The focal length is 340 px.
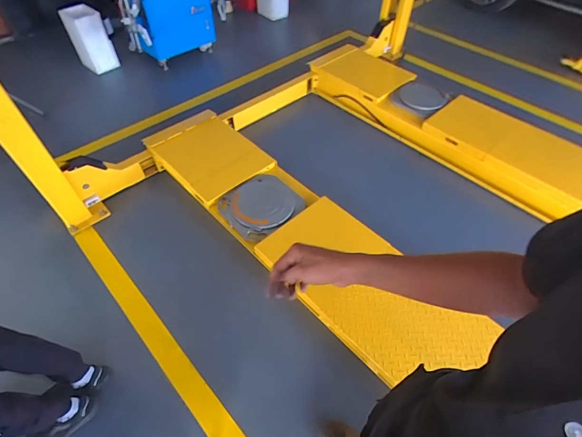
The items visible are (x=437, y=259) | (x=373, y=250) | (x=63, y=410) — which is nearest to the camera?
(x=437, y=259)

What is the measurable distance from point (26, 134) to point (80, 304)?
78.5 centimetres

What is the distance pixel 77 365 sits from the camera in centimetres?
125.3

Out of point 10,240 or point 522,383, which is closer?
point 522,383

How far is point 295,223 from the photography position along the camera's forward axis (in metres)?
1.731

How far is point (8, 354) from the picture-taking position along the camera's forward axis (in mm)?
1069

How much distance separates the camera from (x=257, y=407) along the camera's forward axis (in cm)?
132.9

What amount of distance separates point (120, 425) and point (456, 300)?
1.385 meters

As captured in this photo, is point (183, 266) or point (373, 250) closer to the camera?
point (183, 266)

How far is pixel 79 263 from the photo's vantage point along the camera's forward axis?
5.583 feet

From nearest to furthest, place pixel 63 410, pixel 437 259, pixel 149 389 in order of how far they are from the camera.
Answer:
pixel 437 259
pixel 63 410
pixel 149 389

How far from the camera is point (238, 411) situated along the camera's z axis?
132.4cm

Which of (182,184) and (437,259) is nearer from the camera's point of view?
(437,259)

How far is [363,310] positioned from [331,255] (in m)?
0.953

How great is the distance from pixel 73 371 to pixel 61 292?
17.67 inches

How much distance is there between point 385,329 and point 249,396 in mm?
611

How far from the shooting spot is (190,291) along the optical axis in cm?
159.3

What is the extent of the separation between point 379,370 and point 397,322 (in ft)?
0.672

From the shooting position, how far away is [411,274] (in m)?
0.510

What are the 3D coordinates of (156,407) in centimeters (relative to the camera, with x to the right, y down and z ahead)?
(-54.9, 76.8, 137.4)

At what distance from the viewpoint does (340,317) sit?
1400 mm

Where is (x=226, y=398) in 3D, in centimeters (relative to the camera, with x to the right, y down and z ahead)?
(-26.0, 71.8, 134.9)

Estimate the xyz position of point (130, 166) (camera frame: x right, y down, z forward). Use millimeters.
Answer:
(-942, -303, 1980)
